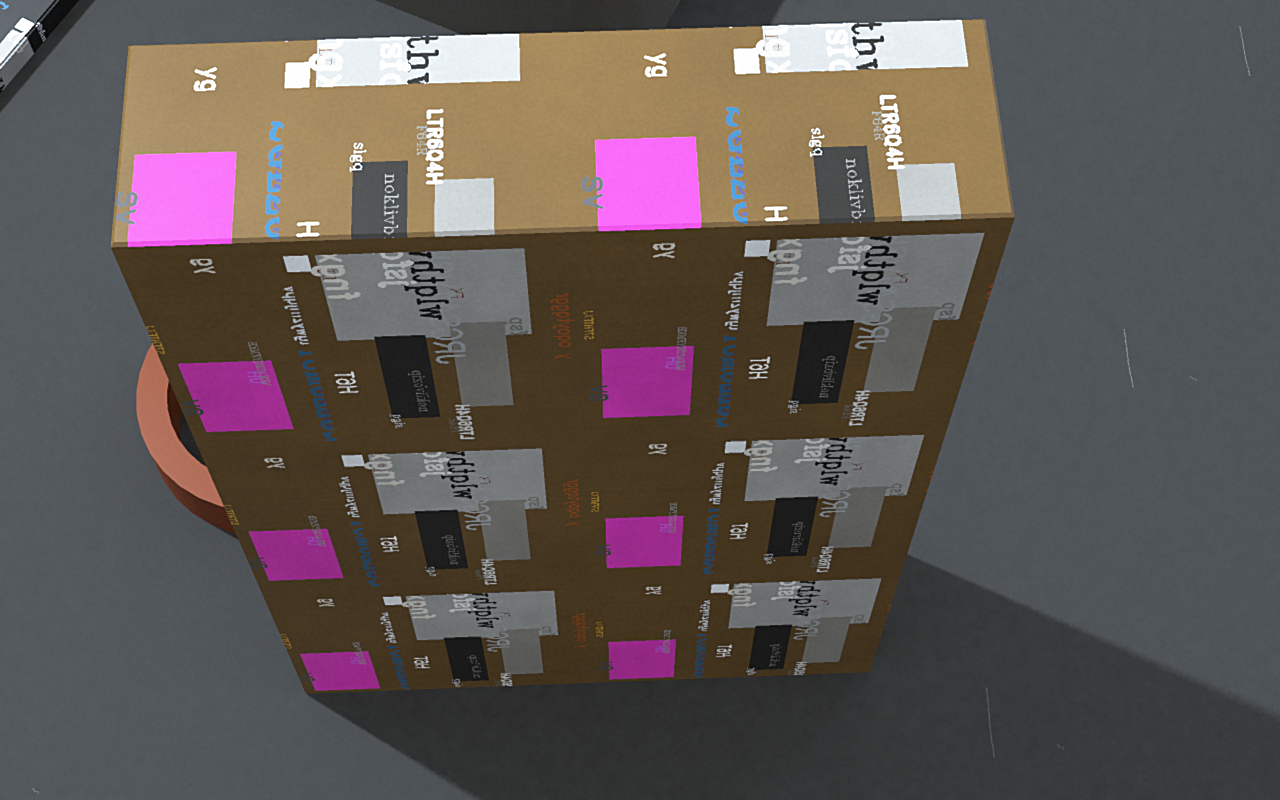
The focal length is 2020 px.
As the crow flies, the box at (568, 333) to the surface at (166, 610) is 30 cm.
The estimated depth of the box at (568, 333) from the camera is 48 cm.
Of the surface at (447, 647) and the surface at (686, 48), the one farther from the camera is the surface at (447, 647).
Going straight from the surface at (447, 647) to the surface at (492, 526) covers 10 cm.
The camera is separated from the surface at (492, 526) by 58 cm.
Going straight from the surface at (686, 48) to the surface at (1020, 174) covers 37 cm.
distance from the surface at (435, 576) to the surface at (647, 556) is roughly 6 cm
Of the surface at (647, 556) and the surface at (166, 610), nearest the camera position is the surface at (647, 556).
